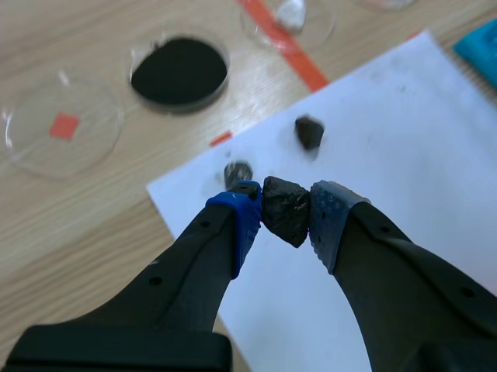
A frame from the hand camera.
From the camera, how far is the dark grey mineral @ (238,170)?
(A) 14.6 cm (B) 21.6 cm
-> B
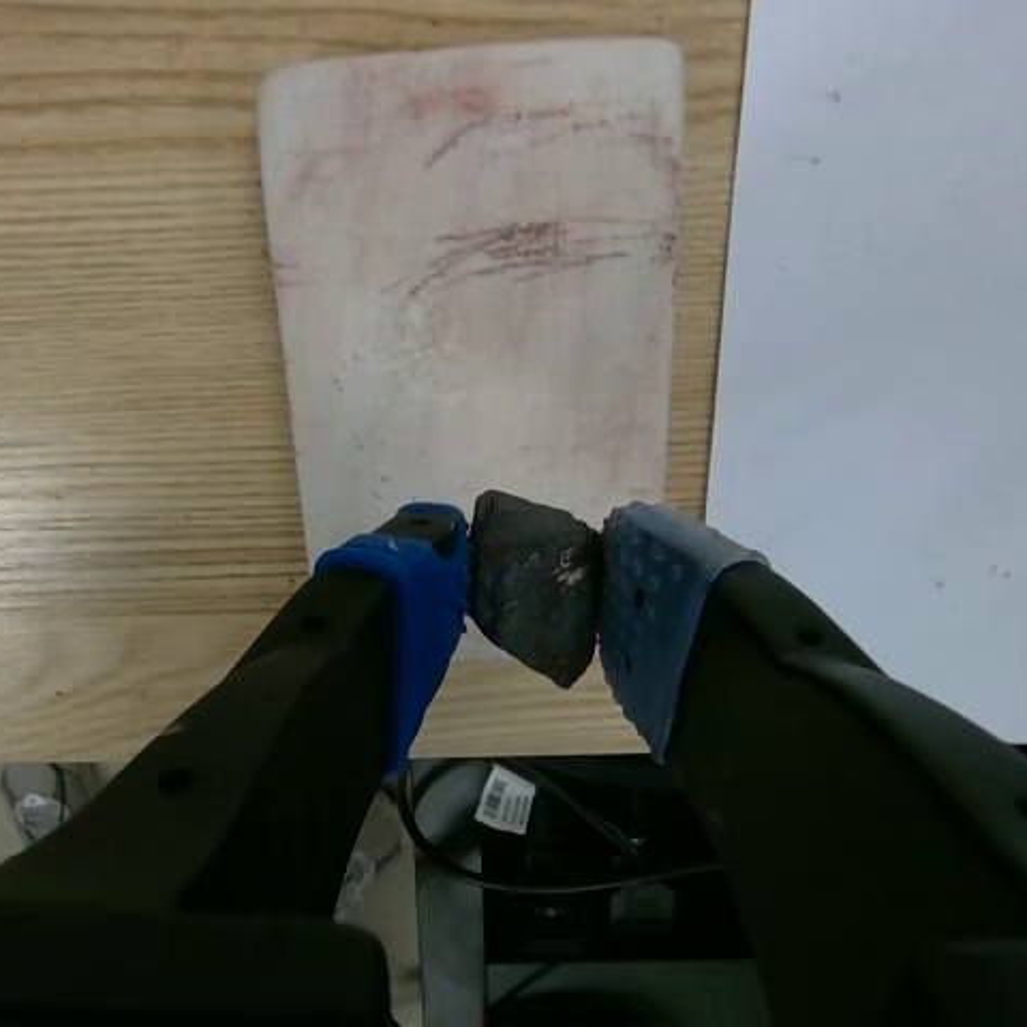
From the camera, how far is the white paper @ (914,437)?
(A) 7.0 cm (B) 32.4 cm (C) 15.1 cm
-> C
